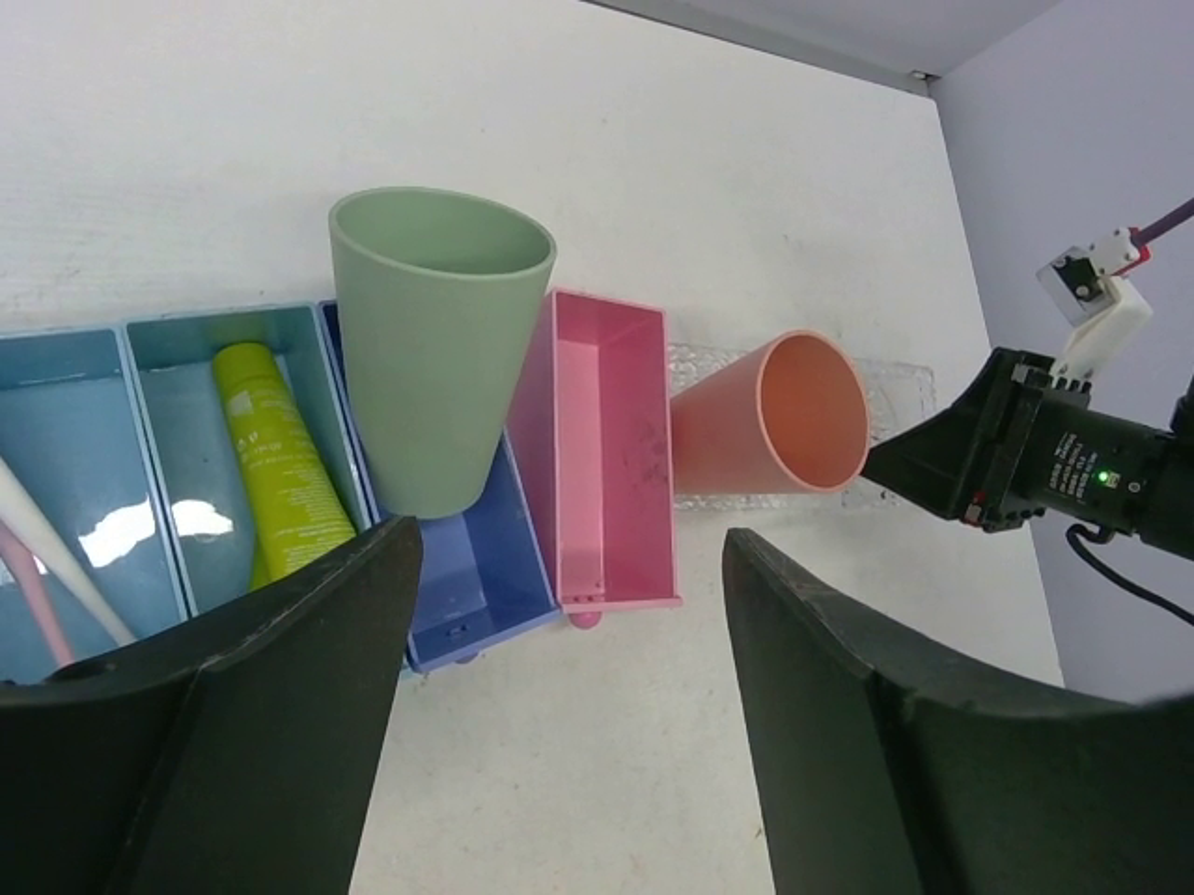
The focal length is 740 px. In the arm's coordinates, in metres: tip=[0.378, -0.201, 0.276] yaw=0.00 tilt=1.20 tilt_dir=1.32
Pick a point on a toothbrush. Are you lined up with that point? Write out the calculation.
Toothbrush: at (47, 541)
Spot straight below the gripper: (305, 593)
Gap right in the image ≈ -0.103 m
Gap up in the image ≈ 0.012 m
Image right, in the arm's axes = (cos(yaw), sin(yaw)) = (cos(0.00), sin(0.00)) = (1.000, 0.000)
Image up, in the arm's axes = (-sin(yaw), cos(yaw)) = (0.000, 1.000)
Move = gap right * image right + gap up * image up = -0.103 * (1.000, 0.000) + 0.012 * (0.000, 1.000) = (-0.103, 0.012) m
Goal = tip + move = (0.378, -0.201) + (-0.103, 0.012) = (0.275, -0.189) m
Length of the move = sqrt((-0.103)^2 + 0.012^2) = 0.104 m
Lined up (within 0.02 m)? 0.104 >= 0.02, so no
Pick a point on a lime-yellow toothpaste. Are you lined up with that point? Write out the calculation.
Lime-yellow toothpaste: at (282, 457)
Spot straight below the gripper: (305, 593)
Gap right in the image ≈ -0.026 m
Gap up in the image ≈ 0.053 m
Image right, in the arm's axes = (cos(yaw), sin(yaw)) = (cos(0.00), sin(0.00)) = (1.000, 0.000)
Image up, in the arm's axes = (-sin(yaw), cos(yaw)) = (0.000, 1.000)
Move = gap right * image right + gap up * image up = -0.026 * (1.000, 0.000) + 0.053 * (0.000, 1.000) = (-0.026, 0.053) m
Goal = tip + move = (0.378, -0.201) + (-0.026, 0.053) = (0.352, -0.148) m
Length of the move = sqrt((-0.026)^2 + 0.053^2) = 0.059 m
Lined up (within 0.02 m)? 0.059 >= 0.02, so no
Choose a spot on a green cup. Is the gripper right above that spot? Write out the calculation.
Green cup: at (439, 357)
Spot straight below the gripper: (305, 593)
Gap right in the image ≈ 0.012 m
Gap up in the image ≈ 0.081 m
Image right, in the arm's axes = (cos(yaw), sin(yaw)) = (cos(0.00), sin(0.00)) = (1.000, 0.000)
Image up, in the arm's axes = (-sin(yaw), cos(yaw)) = (0.000, 1.000)
Move = gap right * image right + gap up * image up = 0.012 * (1.000, 0.000) + 0.081 * (0.000, 1.000) = (0.012, 0.081) m
Goal = tip + move = (0.378, -0.201) + (0.012, 0.081) = (0.390, -0.120) m
Length of the move = sqrt(0.012^2 + 0.081^2) = 0.082 m
Lined up (within 0.02 m)? 0.082 >= 0.02, so no
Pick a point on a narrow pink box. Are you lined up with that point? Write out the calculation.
Narrow pink box: at (607, 450)
Spot straight below the gripper: (305, 593)
Gap right in the image ≈ 0.165 m
Gap up in the image ≈ 0.093 m
Image right, in the arm's axes = (cos(yaw), sin(yaw)) = (cos(0.00), sin(0.00)) = (1.000, 0.000)
Image up, in the arm's axes = (-sin(yaw), cos(yaw)) = (0.000, 1.000)
Move = gap right * image right + gap up * image up = 0.165 * (1.000, 0.000) + 0.093 * (0.000, 1.000) = (0.165, 0.093) m
Goal = tip + move = (0.378, -0.201) + (0.165, 0.093) = (0.543, -0.108) m
Length of the move = sqrt(0.165^2 + 0.093^2) = 0.189 m
Lined up (within 0.02 m)? 0.189 >= 0.02, so no
